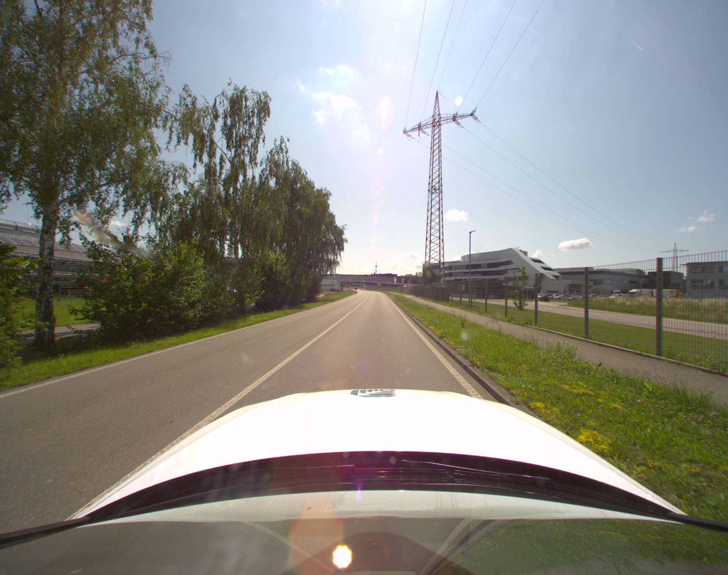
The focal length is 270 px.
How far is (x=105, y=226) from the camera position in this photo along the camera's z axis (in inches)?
339

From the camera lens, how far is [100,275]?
805 cm

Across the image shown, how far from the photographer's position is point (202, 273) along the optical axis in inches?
408

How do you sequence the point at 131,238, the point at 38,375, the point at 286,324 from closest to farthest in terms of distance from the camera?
the point at 38,375 < the point at 131,238 < the point at 286,324

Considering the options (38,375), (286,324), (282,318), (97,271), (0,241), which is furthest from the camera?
(282,318)

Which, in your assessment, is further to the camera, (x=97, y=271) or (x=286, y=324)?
(x=286, y=324)

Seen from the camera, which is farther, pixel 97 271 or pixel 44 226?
pixel 97 271

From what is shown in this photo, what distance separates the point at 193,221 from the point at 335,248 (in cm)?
2415

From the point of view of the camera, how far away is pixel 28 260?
643cm

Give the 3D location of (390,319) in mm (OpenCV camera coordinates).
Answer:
(1018, 1584, 12790)

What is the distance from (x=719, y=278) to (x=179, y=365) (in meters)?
10.1

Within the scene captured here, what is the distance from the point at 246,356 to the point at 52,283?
19.9 ft

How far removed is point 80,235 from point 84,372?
4.78 m

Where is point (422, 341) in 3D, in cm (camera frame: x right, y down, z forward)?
(150, 154, 767)

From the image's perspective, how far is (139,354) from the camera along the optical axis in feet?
21.0

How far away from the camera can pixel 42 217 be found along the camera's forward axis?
792cm

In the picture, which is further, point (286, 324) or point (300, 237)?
point (300, 237)

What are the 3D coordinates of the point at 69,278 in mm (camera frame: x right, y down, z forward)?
(-8305, -202, 7554)

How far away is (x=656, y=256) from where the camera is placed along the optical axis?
5782 mm

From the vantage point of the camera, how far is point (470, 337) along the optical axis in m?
7.22

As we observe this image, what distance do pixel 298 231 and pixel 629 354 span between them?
23.9 meters

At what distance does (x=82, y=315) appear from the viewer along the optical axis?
7.85m

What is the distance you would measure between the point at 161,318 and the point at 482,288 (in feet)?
49.7
